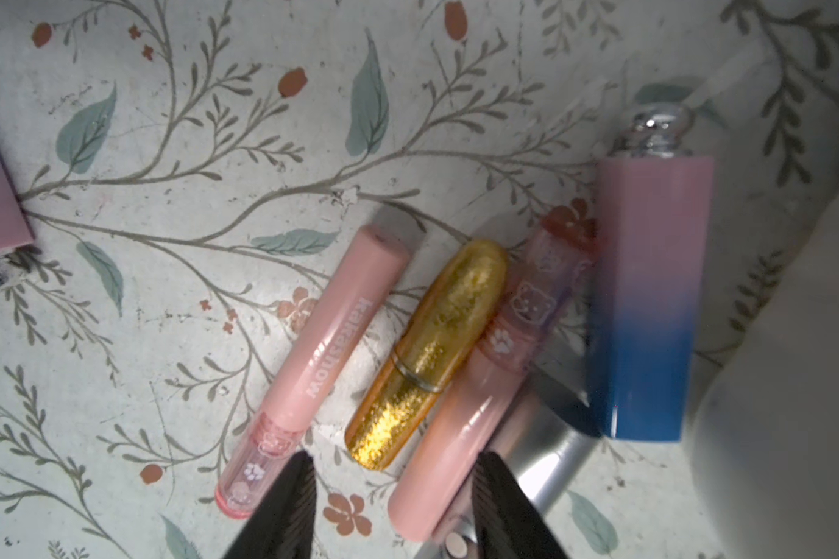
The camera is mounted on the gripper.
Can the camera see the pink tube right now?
yes

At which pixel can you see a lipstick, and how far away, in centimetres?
(428, 354), 12cm

